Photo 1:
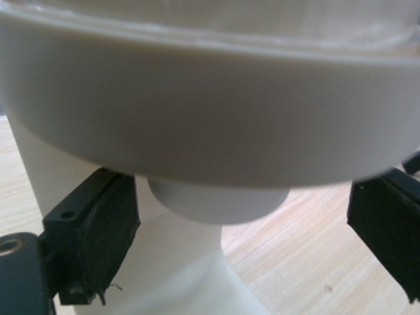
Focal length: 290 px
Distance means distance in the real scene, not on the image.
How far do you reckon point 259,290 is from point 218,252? 4.1 centimeters
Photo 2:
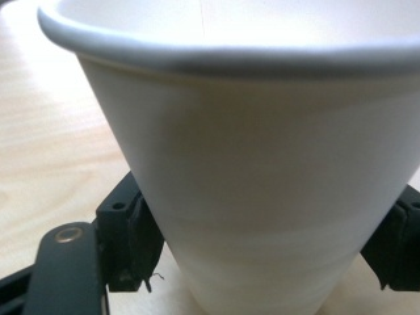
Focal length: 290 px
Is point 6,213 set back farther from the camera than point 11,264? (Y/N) Y
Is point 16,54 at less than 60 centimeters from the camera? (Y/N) Y
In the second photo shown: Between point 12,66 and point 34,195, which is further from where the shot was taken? point 12,66
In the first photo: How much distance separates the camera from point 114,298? 18.4 centimeters
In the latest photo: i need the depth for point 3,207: 14.9 centimeters
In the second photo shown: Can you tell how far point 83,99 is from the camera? 22.7 centimeters
